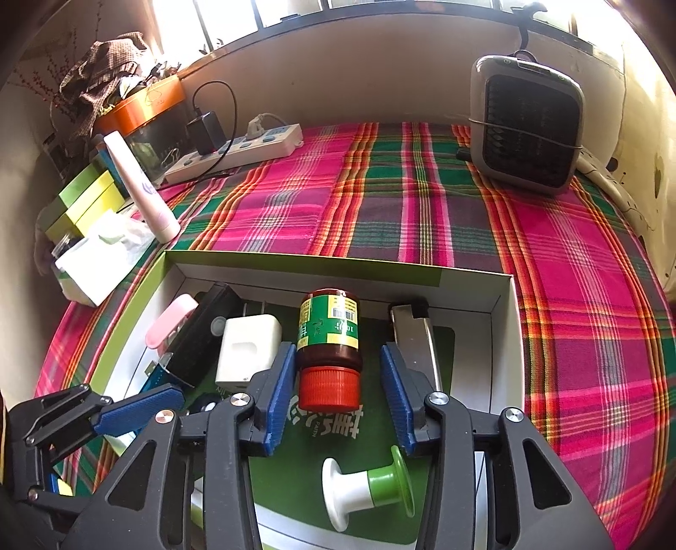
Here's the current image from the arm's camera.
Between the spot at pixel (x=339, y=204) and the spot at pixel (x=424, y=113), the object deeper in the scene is the spot at pixel (x=424, y=113).
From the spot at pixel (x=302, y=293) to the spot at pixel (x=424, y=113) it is 378 mm.
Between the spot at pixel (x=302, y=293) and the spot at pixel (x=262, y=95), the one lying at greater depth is the spot at pixel (x=262, y=95).
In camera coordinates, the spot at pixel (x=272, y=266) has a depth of 153 mm.
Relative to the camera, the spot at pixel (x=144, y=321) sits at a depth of 163 mm.
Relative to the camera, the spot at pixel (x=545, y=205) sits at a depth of 186 mm.
